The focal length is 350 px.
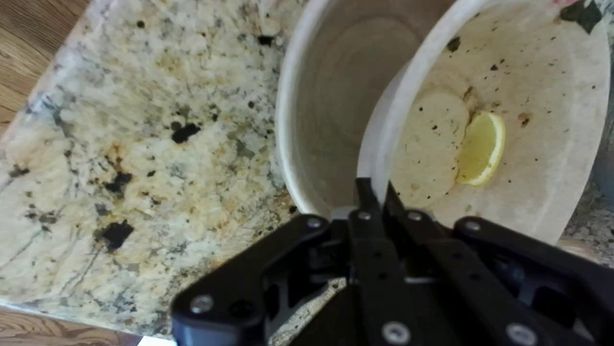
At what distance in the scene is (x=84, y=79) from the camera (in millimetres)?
187

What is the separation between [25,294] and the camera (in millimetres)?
212

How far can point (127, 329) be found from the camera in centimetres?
25.3

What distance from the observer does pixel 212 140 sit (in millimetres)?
230

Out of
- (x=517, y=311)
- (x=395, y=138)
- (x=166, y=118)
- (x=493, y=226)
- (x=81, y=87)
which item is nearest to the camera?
(x=517, y=311)

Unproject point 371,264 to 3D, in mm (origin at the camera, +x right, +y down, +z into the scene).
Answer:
(16, 24, 93)

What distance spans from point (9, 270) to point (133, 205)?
0.243ft

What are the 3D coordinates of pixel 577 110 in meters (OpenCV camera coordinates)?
(0.166, -0.039, 0.217)

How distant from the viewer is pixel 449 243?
4.08 inches

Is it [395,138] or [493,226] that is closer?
[493,226]

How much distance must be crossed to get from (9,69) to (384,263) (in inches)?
44.99

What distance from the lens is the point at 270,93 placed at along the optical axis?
23.7 centimetres

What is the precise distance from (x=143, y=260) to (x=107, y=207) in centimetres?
4.6

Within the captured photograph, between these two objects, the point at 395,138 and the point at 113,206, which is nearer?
the point at 395,138

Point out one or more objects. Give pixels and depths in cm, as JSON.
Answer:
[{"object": "lemon wedge", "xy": [481, 148], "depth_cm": 24.8}]

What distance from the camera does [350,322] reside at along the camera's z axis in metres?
0.082

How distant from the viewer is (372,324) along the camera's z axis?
71 millimetres

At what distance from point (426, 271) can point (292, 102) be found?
11.1 cm
